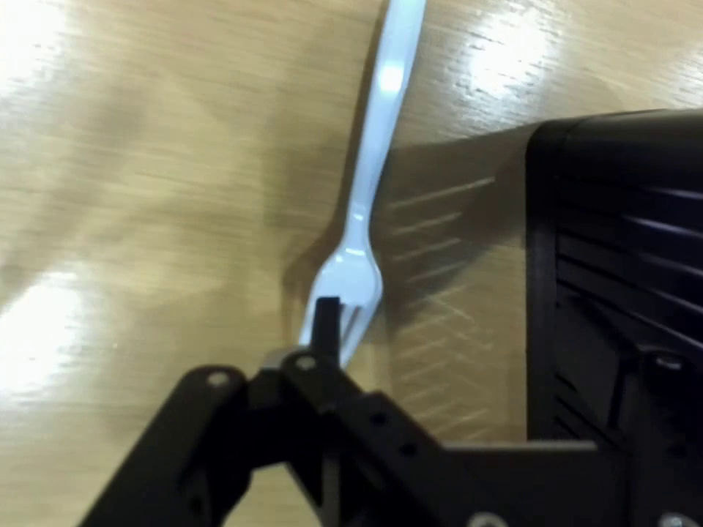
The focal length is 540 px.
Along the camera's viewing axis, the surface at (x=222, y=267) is 18.0 cm out.
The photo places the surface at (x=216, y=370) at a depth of 11.4 cm.
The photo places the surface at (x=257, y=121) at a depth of 17.1 cm.
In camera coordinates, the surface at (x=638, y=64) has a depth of 20.0 cm.
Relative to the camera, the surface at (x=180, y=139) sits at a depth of 16.6 cm.
